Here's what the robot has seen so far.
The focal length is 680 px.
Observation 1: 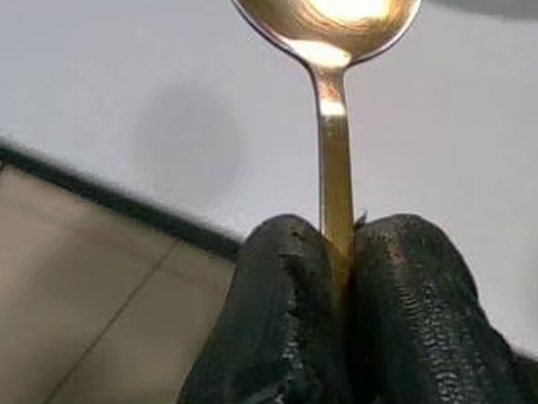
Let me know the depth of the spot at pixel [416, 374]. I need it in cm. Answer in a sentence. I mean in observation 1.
The depth is 6.3 cm.

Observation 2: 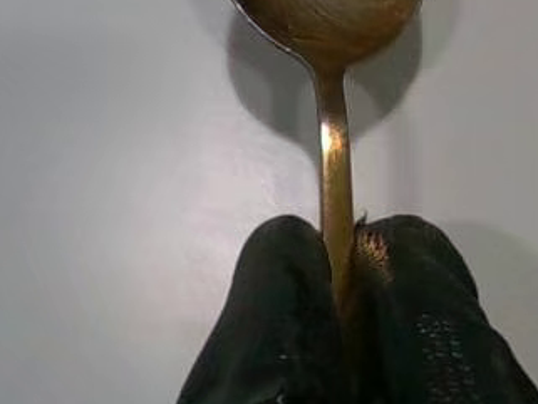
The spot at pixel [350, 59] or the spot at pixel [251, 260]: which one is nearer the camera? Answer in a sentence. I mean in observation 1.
That's the spot at pixel [251, 260].

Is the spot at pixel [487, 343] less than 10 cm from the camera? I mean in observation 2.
yep

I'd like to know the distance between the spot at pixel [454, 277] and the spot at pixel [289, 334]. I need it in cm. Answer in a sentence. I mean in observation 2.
It's about 2.1 cm.

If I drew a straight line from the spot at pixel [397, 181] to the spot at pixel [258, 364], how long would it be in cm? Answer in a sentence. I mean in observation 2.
It's about 5.7 cm.

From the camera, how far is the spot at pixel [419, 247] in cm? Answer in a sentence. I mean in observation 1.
The depth is 8.1 cm.

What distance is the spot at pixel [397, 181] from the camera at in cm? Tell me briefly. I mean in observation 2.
Approximately 11.5 cm.

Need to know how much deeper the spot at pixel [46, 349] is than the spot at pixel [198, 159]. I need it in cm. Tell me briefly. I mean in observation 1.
Estimated 68.2 cm.

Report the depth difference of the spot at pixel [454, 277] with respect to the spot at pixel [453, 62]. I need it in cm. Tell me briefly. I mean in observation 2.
Just about -4.5 cm.

